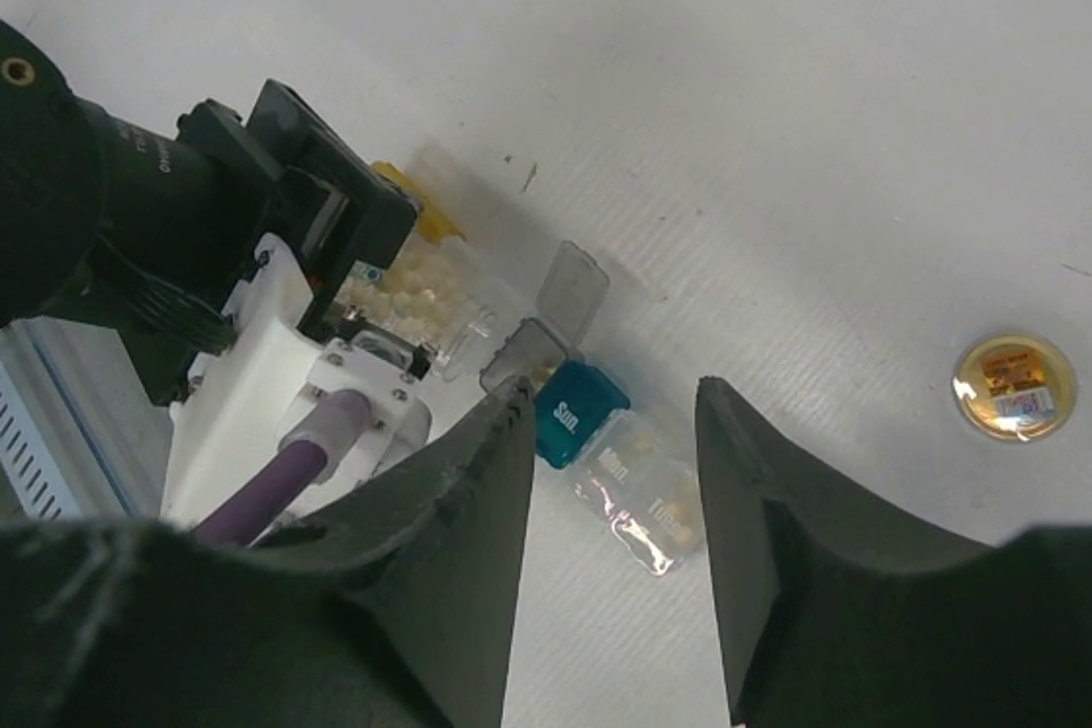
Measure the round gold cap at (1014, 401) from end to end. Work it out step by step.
Physical span ≈ 3.7 cm
Edge pixels: (1014, 335), (1014, 441)
Span in pixels = 441 − 335 = 106 px
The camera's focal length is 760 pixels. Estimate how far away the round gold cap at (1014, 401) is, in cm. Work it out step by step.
Distance from the camera = focal length × physical span ÷ span in pixels = 760 × 3.7 ÷ 106 = 26.5 cm
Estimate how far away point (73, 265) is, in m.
0.125
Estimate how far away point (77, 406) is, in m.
0.457
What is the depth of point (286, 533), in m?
0.075
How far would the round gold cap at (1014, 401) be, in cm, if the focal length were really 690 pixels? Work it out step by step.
Distance from the camera = focal length × physical span ÷ span in pixels = 690 × 3.7 ÷ 106 = 24.1 cm
